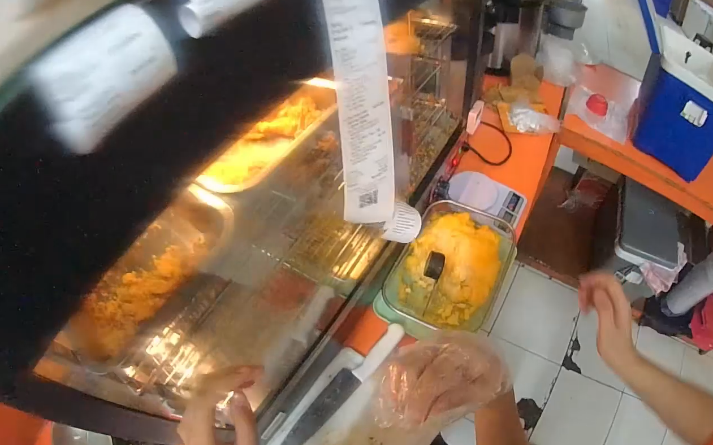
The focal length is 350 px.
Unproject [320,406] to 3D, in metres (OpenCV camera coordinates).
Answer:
(-0.065, 0.345, 0.580)

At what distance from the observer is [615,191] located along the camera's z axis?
4.421 ft

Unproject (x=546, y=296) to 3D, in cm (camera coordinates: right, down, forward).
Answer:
(91.7, 37.0, 147.4)

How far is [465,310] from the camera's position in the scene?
65.7 centimetres

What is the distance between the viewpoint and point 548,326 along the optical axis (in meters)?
1.42

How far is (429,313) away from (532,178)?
0.47 m

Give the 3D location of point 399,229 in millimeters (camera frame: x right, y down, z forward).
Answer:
(52, 8, 417)

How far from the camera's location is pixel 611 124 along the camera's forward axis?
995 millimetres

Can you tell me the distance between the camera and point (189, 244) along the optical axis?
345 millimetres

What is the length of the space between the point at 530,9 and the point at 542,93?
32.3cm

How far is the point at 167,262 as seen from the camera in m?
0.33

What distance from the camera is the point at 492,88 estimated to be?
1058mm

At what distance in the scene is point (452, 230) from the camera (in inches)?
28.67

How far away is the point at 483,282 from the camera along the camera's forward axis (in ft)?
2.13
